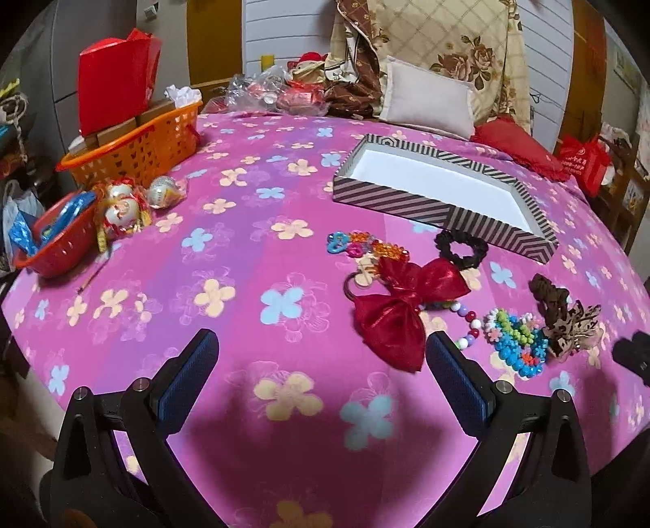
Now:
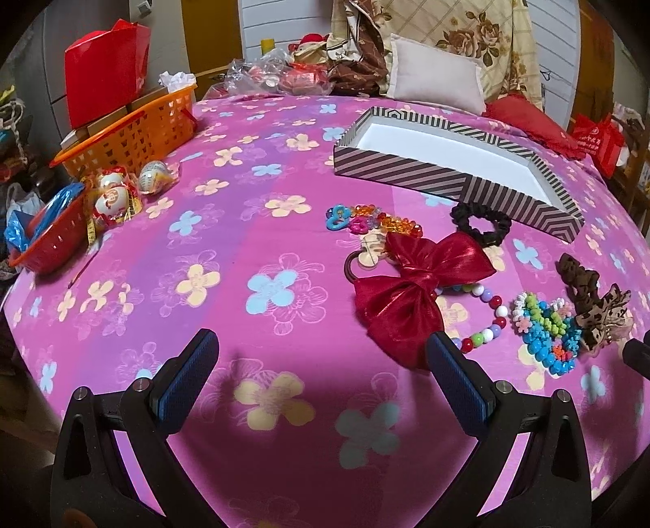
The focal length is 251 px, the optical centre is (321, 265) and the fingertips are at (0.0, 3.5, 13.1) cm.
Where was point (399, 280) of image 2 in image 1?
[389, 298]
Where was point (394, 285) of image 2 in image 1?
[386, 302]
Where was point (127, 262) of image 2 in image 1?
[141, 273]
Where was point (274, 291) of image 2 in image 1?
[284, 305]
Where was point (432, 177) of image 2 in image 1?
[420, 207]
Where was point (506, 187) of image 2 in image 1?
[485, 216]
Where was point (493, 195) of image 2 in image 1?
[473, 223]
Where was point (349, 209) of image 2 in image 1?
[347, 236]
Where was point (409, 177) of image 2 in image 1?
[399, 206]
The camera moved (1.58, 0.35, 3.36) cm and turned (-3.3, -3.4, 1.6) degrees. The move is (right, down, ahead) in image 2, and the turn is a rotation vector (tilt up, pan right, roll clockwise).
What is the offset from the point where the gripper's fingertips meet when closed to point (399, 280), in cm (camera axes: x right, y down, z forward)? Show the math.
Match in image 1: (389, 298)
Lens distortion: small
With the camera's turn undone = (389, 298) rotated by (3.3, 3.4, -1.6) degrees = (406, 282)
Disparity in x = 406 - 399 = 7 px, too small to triangulate
Estimated depth ≈ 14.9 cm
Right of the camera ≈ 4.8 cm
Down from the camera ≈ 0.9 cm
Offset = (right, down, depth) - fingertips = (4.8, 0.9, 14.9) - (0.0, 3.5, 13.1) = (4.8, -2.6, 1.8) cm
Would closing now pinch that exact spot? no
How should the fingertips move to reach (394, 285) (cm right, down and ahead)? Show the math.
Match in image 1: (386, 302)
Lens distortion: small
With the camera's turn undone = (386, 302) rotated by (3.3, 3.4, -1.6) degrees = (402, 286)
Disparity in x = 402 - 394 = 8 px, too small to triangulate
Estimated depth ≈ 14.7 cm
Right of the camera = (x - centre x) * depth / focal length = (394 - 321) * 14.7 / 251 = 4.3 cm
Down from the camera = (y - centre y) * depth / focal length = (285 - 265) * 14.7 / 251 = 1.2 cm
Offset = (right, down, depth) - fingertips = (4.3, 1.2, 14.7) - (0.0, 3.5, 13.1) = (4.3, -2.3, 1.6) cm
Would closing now pinch that exact spot? no
